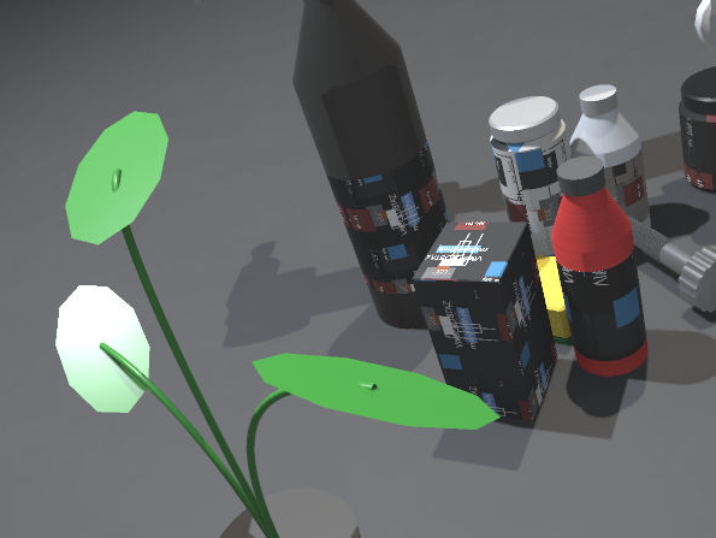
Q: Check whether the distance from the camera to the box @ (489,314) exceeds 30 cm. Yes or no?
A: yes
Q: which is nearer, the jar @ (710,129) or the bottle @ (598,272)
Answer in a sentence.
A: The bottle is the nearer one.
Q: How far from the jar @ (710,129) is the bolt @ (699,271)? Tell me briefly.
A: ~17.3 cm
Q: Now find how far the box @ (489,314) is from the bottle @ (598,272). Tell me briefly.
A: About 8.1 cm.
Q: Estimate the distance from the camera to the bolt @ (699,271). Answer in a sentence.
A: It's about 58.7 cm away.
